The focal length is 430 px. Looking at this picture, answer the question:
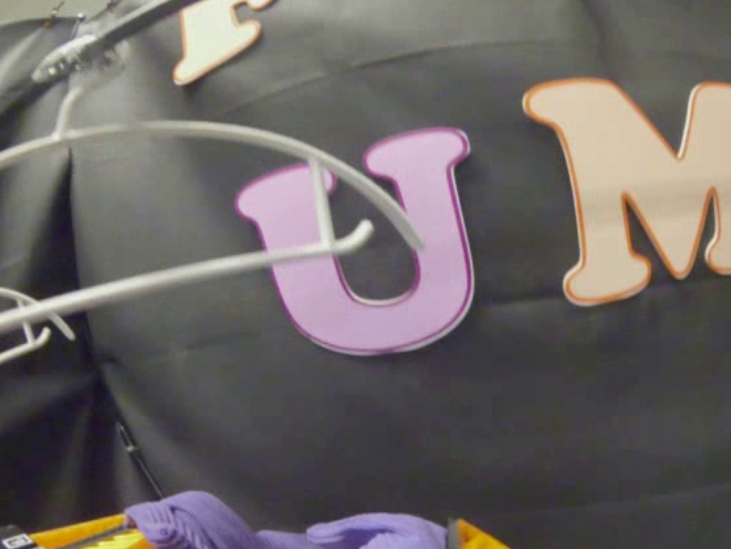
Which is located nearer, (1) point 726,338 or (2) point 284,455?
(1) point 726,338

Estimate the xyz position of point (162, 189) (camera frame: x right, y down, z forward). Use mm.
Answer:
(-311, -159, 577)

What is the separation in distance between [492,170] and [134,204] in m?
0.518

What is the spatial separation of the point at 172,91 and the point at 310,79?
248 mm

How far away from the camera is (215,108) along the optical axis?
557 mm

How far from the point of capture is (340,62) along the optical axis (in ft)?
1.653

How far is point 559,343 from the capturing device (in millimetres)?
463

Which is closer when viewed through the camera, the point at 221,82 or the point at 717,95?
the point at 717,95

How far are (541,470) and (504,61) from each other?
2.021ft

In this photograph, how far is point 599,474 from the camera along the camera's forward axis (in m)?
0.449

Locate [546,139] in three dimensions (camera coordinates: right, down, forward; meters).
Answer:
(0.199, -0.188, 0.435)

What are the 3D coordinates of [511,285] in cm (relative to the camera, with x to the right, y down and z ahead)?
(17.1, 1.2, 47.4)

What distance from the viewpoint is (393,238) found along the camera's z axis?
1.697 feet

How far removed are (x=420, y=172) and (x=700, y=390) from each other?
492 mm

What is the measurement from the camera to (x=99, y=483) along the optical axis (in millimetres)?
468

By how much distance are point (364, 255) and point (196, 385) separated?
0.301 m

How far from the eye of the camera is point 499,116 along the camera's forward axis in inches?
17.71

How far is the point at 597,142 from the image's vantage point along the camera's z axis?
0.403 meters

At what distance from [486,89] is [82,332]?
0.662 metres

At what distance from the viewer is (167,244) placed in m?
0.569

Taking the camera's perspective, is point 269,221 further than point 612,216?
Yes
